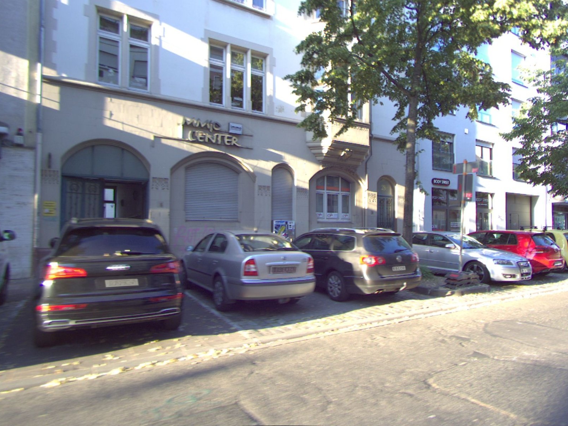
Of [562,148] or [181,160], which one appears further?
[562,148]

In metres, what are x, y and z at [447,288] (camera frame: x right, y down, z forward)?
(3.70, 1.63, 7.86)

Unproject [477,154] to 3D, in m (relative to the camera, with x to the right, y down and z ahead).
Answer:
(11.40, -3.30, 20.59)

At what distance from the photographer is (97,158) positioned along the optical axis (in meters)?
10.5

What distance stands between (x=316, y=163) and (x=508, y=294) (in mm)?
8283

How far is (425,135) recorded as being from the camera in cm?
1107

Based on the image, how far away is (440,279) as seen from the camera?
357 inches

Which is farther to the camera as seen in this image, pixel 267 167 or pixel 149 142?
pixel 267 167

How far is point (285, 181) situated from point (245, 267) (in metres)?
8.29

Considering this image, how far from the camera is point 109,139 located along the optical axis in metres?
10.6

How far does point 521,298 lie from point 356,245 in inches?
154

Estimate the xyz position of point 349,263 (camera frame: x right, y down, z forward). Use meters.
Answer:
(1.28, 0.95, 6.85)

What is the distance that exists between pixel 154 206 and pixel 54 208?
2.69m

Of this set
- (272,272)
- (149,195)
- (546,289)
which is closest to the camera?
(272,272)

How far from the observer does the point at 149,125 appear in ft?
36.5

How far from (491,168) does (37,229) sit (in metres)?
22.5

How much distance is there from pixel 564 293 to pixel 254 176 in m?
9.62

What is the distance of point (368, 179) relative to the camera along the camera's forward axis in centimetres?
1579

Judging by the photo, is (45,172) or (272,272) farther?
(45,172)

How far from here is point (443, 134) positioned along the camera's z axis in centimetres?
1059

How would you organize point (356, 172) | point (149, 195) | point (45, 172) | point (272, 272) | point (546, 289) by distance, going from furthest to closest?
point (356, 172), point (149, 195), point (45, 172), point (546, 289), point (272, 272)

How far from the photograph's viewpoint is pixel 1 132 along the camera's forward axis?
9.21 m

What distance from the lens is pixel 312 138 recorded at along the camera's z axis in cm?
1214
